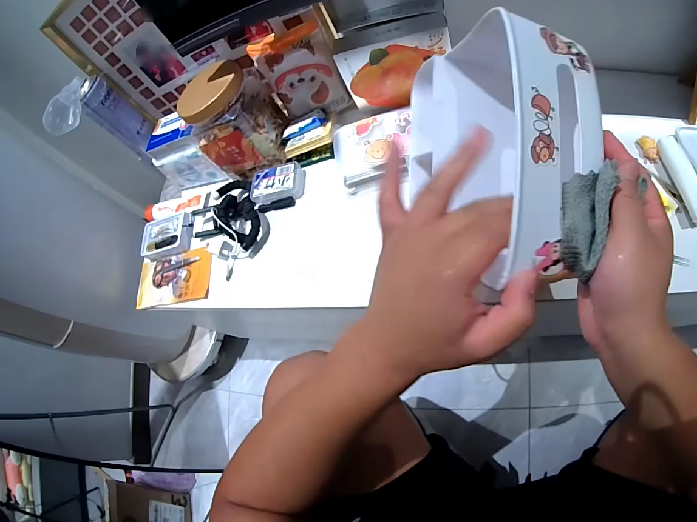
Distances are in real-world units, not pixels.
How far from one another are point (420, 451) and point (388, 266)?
28.4 cm

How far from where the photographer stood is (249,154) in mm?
547

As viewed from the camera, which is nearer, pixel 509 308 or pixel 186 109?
pixel 509 308

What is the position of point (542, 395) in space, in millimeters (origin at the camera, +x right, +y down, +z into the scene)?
(399, 289, 672)

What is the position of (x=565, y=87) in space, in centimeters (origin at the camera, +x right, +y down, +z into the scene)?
(14.6, -12.8, 21.0)

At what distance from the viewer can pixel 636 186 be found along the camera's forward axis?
0.655ft

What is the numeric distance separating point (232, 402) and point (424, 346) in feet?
2.84

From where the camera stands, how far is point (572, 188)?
21.4 centimetres

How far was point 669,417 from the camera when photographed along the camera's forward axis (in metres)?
0.17

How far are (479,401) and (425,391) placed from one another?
0.12 metres

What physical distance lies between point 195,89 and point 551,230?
1.674 ft

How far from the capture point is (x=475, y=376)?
750 millimetres

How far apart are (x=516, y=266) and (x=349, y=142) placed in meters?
0.37

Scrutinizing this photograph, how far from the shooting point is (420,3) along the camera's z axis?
42.4 centimetres

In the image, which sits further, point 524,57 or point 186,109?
point 186,109

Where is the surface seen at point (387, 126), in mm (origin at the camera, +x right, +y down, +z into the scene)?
(49, -193, 509)

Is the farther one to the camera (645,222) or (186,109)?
(186,109)

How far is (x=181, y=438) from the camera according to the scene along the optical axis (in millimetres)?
944

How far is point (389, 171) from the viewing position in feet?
0.85

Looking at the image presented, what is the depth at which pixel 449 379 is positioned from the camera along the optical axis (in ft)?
2.54

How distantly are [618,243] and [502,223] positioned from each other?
0.268 feet
